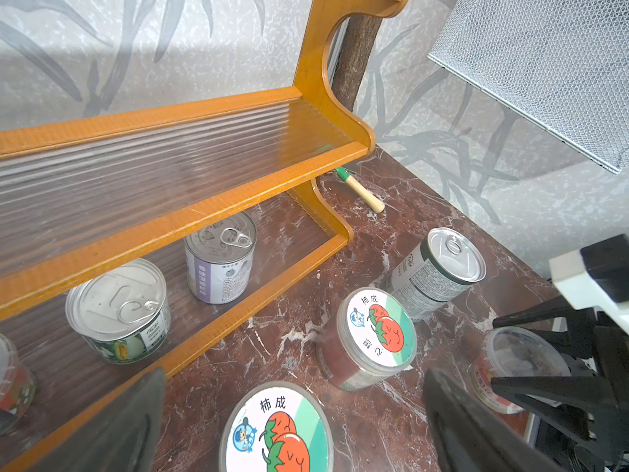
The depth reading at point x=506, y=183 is 62 centimeters.
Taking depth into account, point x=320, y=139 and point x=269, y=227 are 16 centimeters apart.
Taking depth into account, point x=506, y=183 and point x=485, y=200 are 5 centimeters apart.
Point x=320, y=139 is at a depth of 33 centimeters.
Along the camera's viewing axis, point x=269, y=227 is 42 centimeters out.
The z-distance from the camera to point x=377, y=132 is 77 centimeters.
